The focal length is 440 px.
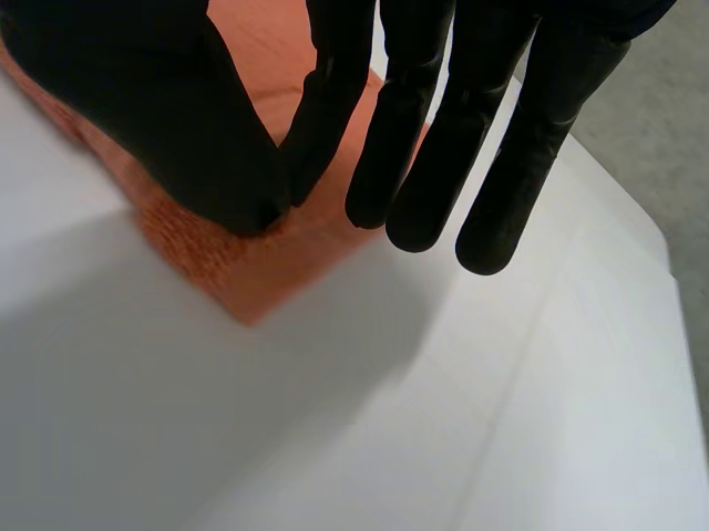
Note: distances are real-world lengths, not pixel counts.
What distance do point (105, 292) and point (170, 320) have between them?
0.054 ft

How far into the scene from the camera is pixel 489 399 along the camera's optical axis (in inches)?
6.53

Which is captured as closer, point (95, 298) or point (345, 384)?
point (95, 298)

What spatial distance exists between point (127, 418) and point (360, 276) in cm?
9.1

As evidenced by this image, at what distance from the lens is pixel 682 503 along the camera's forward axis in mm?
203

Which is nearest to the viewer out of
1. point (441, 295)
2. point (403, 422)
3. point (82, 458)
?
point (82, 458)

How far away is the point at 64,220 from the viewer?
0.110 metres

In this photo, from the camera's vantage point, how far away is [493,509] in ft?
0.450

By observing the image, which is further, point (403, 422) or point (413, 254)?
point (413, 254)

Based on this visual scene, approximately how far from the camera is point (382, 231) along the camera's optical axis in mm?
188

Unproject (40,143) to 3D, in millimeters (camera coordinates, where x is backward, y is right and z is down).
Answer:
(-118, -85, -33)

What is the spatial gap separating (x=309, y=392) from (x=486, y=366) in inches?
3.37

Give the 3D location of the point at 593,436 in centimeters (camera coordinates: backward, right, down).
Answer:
(-19.2, 10.8, 7.8)

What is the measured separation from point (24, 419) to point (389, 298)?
0.376 ft

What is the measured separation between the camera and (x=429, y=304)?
0.585 feet

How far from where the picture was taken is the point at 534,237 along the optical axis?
11.07 inches

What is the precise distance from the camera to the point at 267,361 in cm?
12.1
